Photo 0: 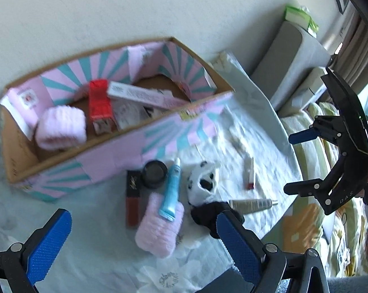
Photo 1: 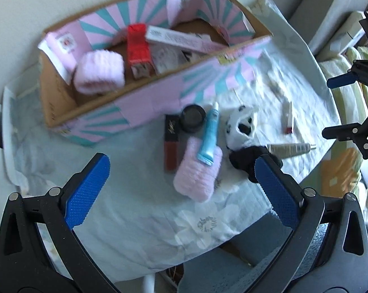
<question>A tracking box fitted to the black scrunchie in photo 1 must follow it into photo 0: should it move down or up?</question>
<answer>down</answer>
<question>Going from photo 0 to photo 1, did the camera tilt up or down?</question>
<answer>down</answer>
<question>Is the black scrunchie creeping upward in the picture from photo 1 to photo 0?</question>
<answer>no</answer>
